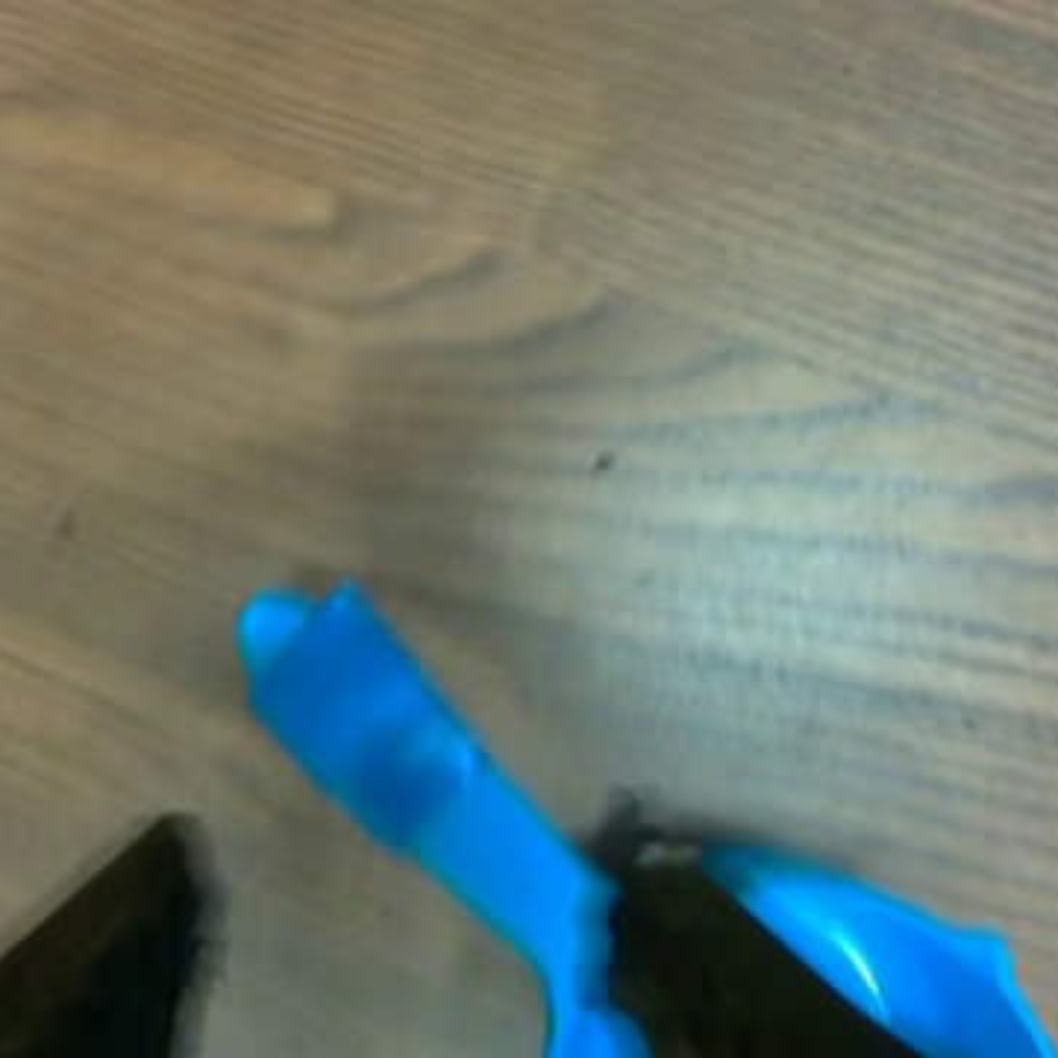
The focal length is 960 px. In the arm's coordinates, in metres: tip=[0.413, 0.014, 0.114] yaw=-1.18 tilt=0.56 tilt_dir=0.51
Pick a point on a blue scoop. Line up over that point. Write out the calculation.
Blue scoop: at (351, 706)
Spot straight below the gripper: (453, 735)
Gap right in the image: about -0.023 m
Gap up in the image: about 0.006 m
Image right, in the arm's axes = (cos(yaw), sin(yaw)) = (cos(-1.18), sin(-1.18)) = (0.381, -0.925)
Image up, in the arm's axes = (-sin(yaw), cos(yaw)) = (0.925, 0.381)
Move = gap right * image right + gap up * image up = -0.023 * (0.381, -0.925) + 0.006 * (0.925, 0.381) = (-0.003, 0.024) m
Target = tip + move = (0.413, 0.014) + (-0.003, 0.024) = (0.410, 0.038) m
Length of the move = sqrt((-0.003)^2 + 0.024^2) = 0.024 m
Lined up already (within 0.02 m)? 0.024 >= 0.02, so no
